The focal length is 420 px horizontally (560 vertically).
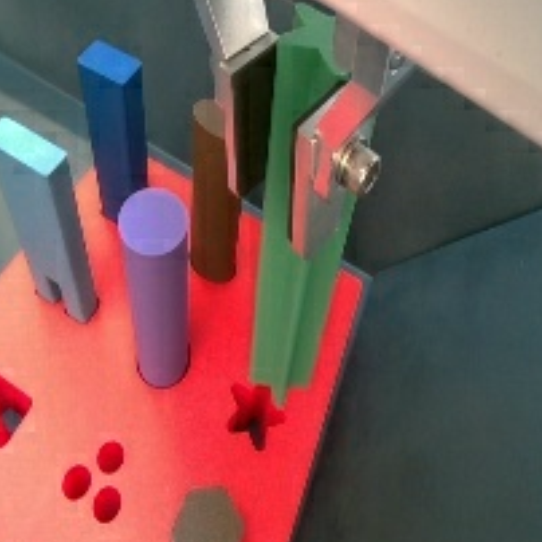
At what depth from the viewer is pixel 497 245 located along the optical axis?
12.71 inches

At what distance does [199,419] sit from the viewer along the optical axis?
259 millimetres

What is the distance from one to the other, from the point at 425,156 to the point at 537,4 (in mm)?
298

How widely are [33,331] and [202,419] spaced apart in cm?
11.9

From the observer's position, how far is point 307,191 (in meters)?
0.127

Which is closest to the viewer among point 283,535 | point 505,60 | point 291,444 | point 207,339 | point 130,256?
point 505,60

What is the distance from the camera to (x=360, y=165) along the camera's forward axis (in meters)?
0.115

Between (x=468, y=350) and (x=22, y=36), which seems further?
(x=22, y=36)

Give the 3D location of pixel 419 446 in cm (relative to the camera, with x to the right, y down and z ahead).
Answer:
(9.3, 8.3, 26.1)

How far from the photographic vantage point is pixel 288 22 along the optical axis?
341 millimetres

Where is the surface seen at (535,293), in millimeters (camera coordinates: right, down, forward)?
(173, 11, 275)

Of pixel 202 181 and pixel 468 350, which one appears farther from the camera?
pixel 468 350

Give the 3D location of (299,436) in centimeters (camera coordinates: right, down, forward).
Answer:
(1.8, 7.9, 26.5)

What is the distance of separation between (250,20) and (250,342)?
0.603 feet

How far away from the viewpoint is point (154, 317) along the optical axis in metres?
0.216

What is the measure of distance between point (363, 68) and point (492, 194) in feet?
0.889

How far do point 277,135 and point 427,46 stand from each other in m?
0.087

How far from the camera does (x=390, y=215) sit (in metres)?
0.373

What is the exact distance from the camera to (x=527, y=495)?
0.208 m

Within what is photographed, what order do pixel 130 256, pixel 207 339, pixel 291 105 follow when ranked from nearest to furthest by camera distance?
pixel 291 105 → pixel 130 256 → pixel 207 339

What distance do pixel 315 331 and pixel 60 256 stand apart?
0.486ft

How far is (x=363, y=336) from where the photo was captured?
1.170 feet

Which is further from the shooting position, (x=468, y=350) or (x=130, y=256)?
(x=468, y=350)
